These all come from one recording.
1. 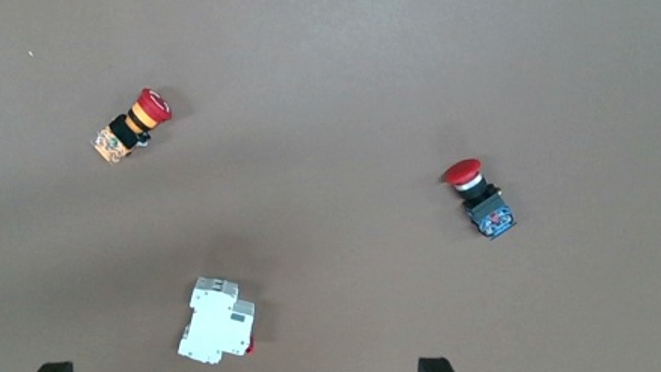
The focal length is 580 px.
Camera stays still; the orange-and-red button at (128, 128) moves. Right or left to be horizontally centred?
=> right
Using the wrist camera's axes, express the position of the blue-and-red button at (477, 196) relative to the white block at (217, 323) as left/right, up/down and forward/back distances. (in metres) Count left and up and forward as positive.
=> (-0.260, 0.128, -0.006)
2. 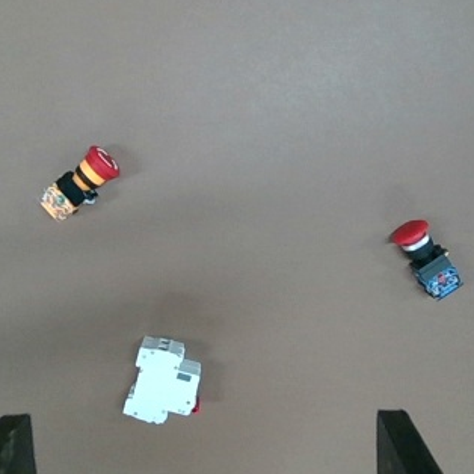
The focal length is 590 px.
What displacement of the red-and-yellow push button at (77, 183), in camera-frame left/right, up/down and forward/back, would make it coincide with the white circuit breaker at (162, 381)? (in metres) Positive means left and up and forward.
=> (-0.079, -0.196, 0.019)
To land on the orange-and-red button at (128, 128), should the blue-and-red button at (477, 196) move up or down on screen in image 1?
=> up
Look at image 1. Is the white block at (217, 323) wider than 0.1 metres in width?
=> No
